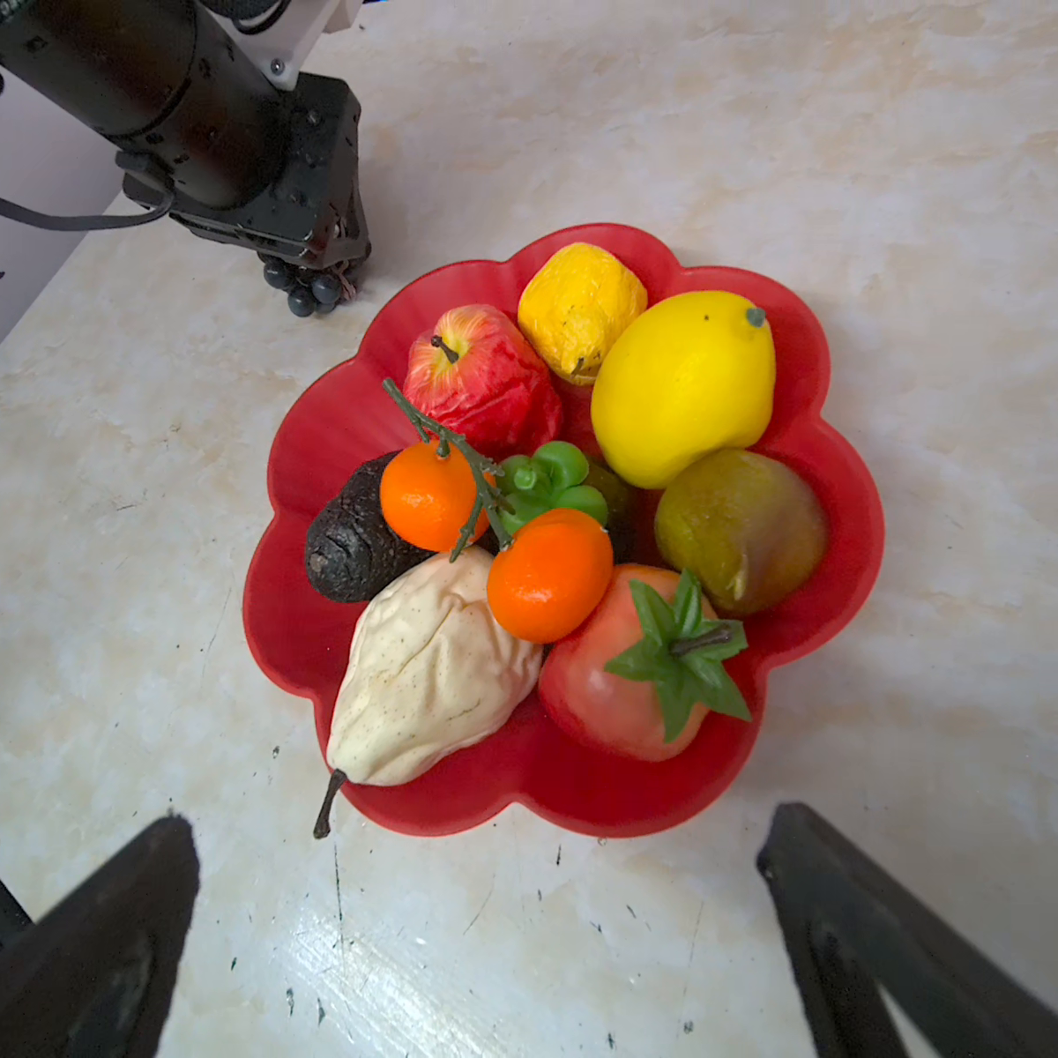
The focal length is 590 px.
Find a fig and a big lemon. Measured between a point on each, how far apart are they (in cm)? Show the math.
Fig: at (738, 527), depth ≈ 18.3 cm
Big lemon: at (678, 384), depth ≈ 20.7 cm
Difference across the image ≈ 4.7 cm
Depth difference = 20.7 - 18.3 = 2.4 cm
Distance = √(difference across the image² + depth difference²) = √(4.7² + 2.4²) = 5.3 cm
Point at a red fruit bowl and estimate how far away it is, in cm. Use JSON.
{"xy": [299, 631], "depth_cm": 25.9}
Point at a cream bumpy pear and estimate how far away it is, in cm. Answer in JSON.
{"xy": [427, 677], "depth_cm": 20.1}
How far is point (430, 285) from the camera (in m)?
0.312
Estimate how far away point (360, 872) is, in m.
0.249
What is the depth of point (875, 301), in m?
0.277
